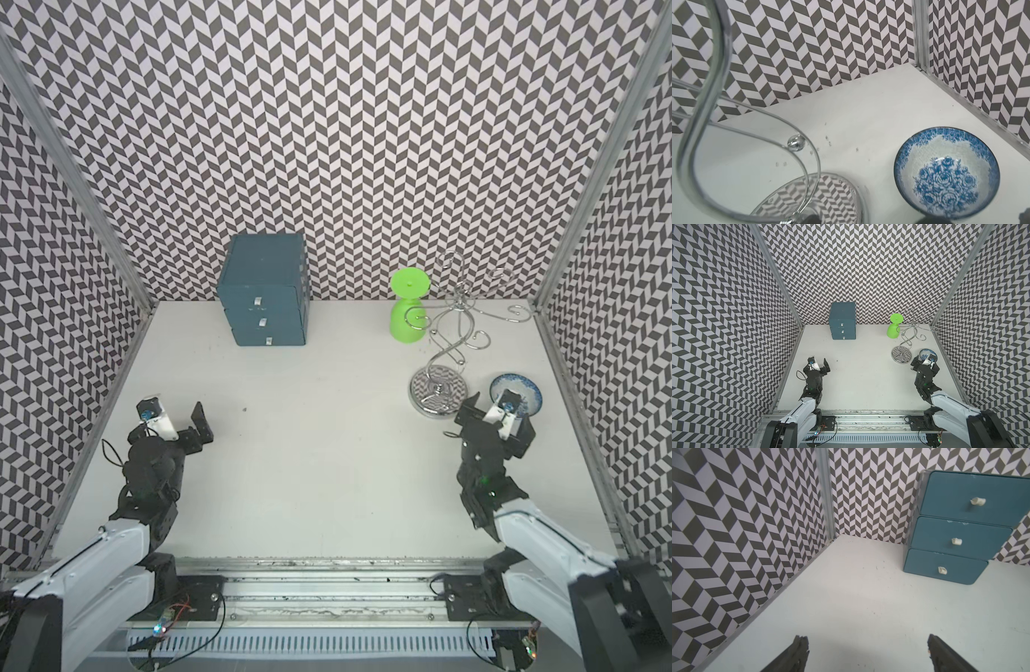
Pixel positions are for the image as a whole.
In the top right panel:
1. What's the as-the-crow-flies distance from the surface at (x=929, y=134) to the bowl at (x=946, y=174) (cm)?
I get 5.4 cm.
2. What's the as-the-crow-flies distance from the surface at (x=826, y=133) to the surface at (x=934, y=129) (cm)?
I get 20.3 cm.
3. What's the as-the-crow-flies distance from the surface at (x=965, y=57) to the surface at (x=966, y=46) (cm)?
I get 2.4 cm.
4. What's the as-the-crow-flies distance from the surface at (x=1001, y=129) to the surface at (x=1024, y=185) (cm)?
I get 14.6 cm.
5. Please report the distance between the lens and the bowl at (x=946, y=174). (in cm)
It's roughly 24.6 cm from the lens.
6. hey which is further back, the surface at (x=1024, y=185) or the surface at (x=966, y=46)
The surface at (x=966, y=46) is further away.
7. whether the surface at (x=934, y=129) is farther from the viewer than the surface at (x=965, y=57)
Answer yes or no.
no
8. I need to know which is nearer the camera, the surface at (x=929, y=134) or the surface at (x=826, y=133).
Looks like the surface at (x=929, y=134).
